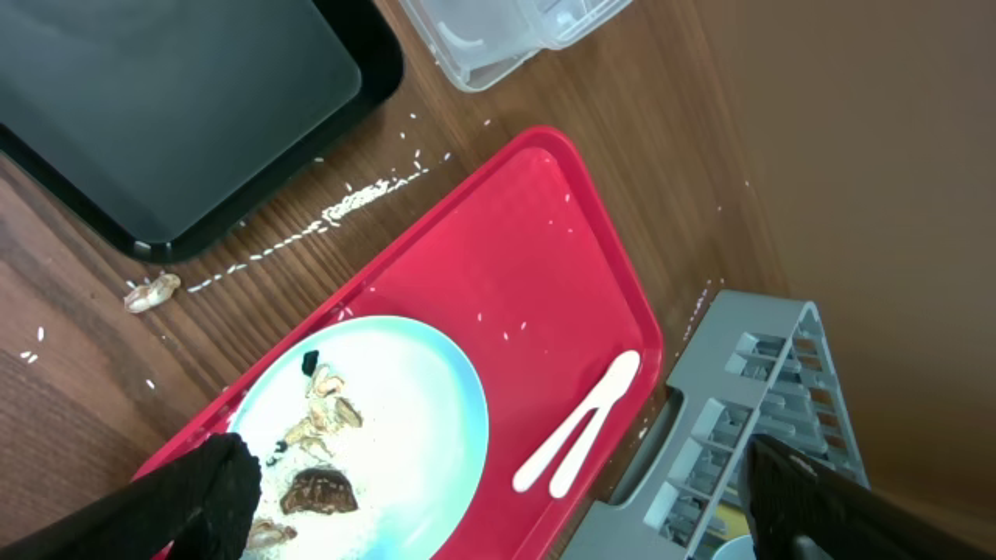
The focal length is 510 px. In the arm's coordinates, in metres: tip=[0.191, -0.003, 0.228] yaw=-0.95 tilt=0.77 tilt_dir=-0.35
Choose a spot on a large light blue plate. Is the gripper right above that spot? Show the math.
Large light blue plate: pixel (402, 366)
Spot straight below the gripper: (228, 320)
Error right in the image ≈ 0.104 m
Error up in the image ≈ -0.038 m
Image right, in the arm's axes = (cos(yaw), sin(yaw)) = (cos(-0.95), sin(-0.95)) = (0.582, -0.813)
Image up, in the arm's axes = (-sin(yaw), cos(yaw)) = (0.813, 0.582)
Move = error right × image right + error up × image up = 0.104 × (0.582, -0.813) + (-0.038) × (0.813, 0.582) = (0.030, -0.107) m
New position = tip + move = (0.191, -0.003) + (0.030, -0.107) = (0.221, -0.110) m
Distance to move = √(0.030² + (-0.107)²) = 0.111 m
Lined up (within 0.02 m)? 0.111 ≥ 0.02, so no
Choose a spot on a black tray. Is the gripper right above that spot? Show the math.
Black tray: pixel (167, 241)
Spot straight below the gripper: (228, 320)
Error right in the image ≈ -0.030 m
Error up in the image ≈ 0.045 m
Image right, in the arm's axes = (cos(yaw), sin(yaw)) = (cos(-0.95), sin(-0.95)) = (0.582, -0.813)
Image up, in the arm's axes = (-sin(yaw), cos(yaw)) = (0.813, 0.582)
Move = error right × image right + error up × image up = -0.030 × (0.582, -0.813) + 0.045 × (0.813, 0.582) = (0.019, 0.051) m
New position = tip + move = (0.191, -0.003) + (0.019, 0.051) = (0.210, 0.048) m
Distance to move = √(0.019² + 0.051²) = 0.054 m
Lined up (within 0.02 m)? 0.054 ≥ 0.02, so no
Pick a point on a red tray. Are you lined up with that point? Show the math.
Red tray: pixel (506, 269)
Spot straight below the gripper: (228, 320)
Error right in the image ≈ 0.201 m
Error up in the image ≈ 0.027 m
Image right, in the arm's axes = (cos(yaw), sin(yaw)) = (cos(-0.95), sin(-0.95)) = (0.582, -0.813)
Image up, in the arm's axes = (-sin(yaw), cos(yaw)) = (0.813, 0.582)
Move = error right × image right + error up × image up = 0.201 × (0.582, -0.813) + 0.027 × (0.813, 0.582) = (0.139, -0.148) m
New position = tip + move = (0.191, -0.003) + (0.139, -0.148) = (0.330, -0.151) m
Distance to move = √(0.139² + (-0.148)²) = 0.203 m
Lined up (within 0.02 m)? 0.203 ≥ 0.02, so no
